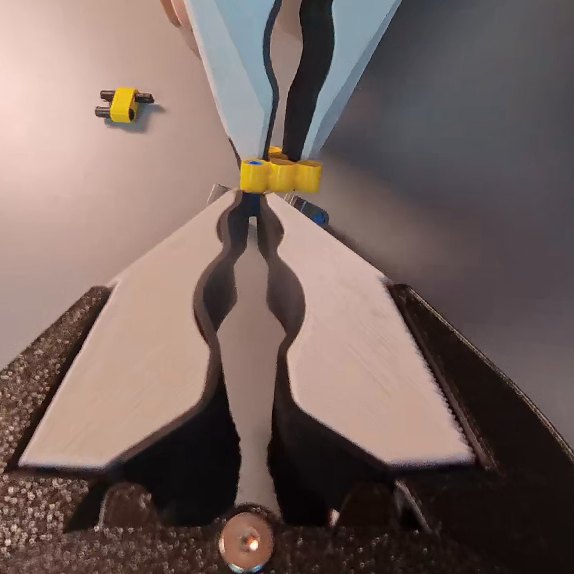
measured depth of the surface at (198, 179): 0.18 m
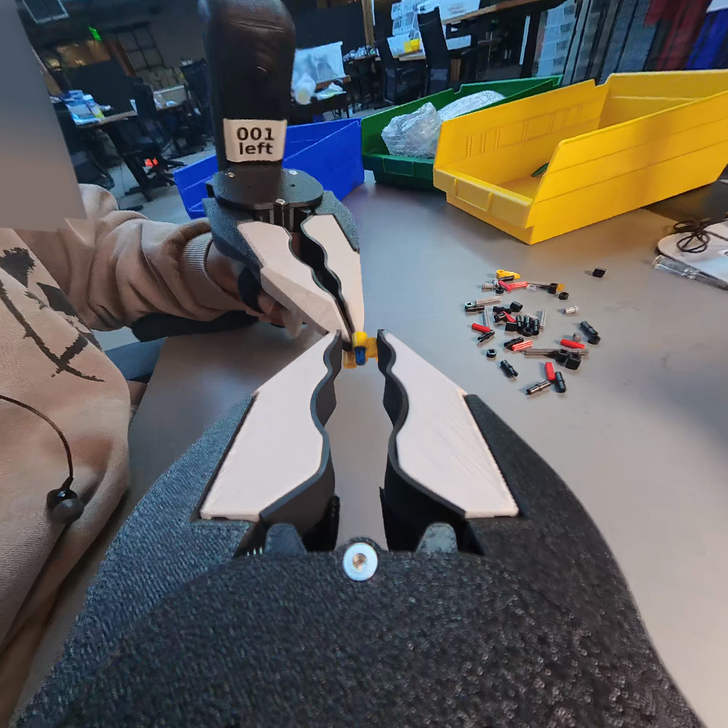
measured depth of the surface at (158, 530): 0.06 m
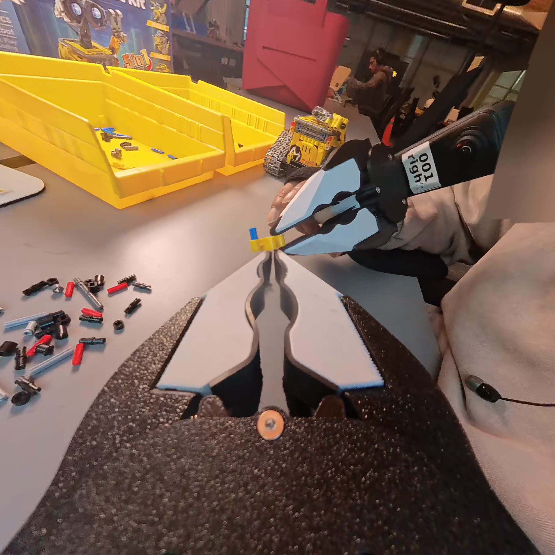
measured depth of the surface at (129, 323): 0.20 m
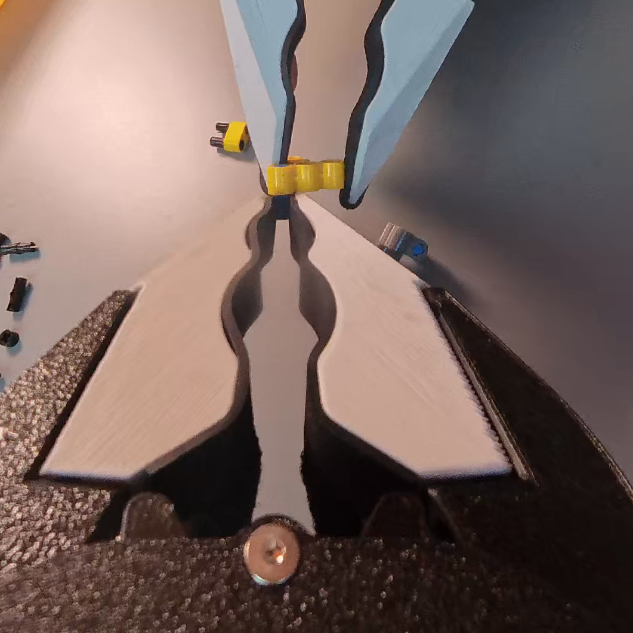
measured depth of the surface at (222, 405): 0.07 m
